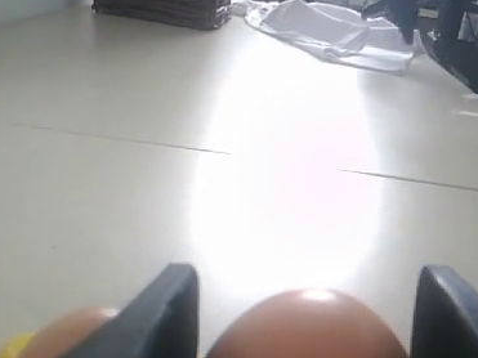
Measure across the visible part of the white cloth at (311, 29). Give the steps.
Physical size ≈ 36.8 cm
Opposite edges: (244, 16), (413, 49)
Size in the image = √((413 − 244)² + (49 − 16)²) = 172 px
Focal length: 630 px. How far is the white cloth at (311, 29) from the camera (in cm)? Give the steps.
Depth = focal length × physical size ÷ size in the image = 630 × 36.8 ÷ 172 = 134.8 cm
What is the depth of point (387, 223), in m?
0.47
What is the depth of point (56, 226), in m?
0.40
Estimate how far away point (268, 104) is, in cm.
74.4
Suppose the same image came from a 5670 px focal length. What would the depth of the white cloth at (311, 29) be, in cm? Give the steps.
Depth = focal length × physical size ÷ size in the image = 5670 × 36.8 ÷ 172 = 1213.1 cm
